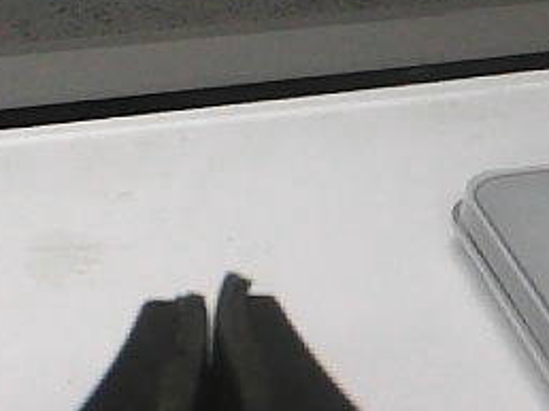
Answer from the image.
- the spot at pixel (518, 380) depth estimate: 45.9 cm
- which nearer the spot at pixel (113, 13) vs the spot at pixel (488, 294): the spot at pixel (488, 294)
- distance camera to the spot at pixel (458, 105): 64.9 cm
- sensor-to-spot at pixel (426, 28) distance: 65.5 cm
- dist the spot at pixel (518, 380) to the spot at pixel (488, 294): 5.5 cm
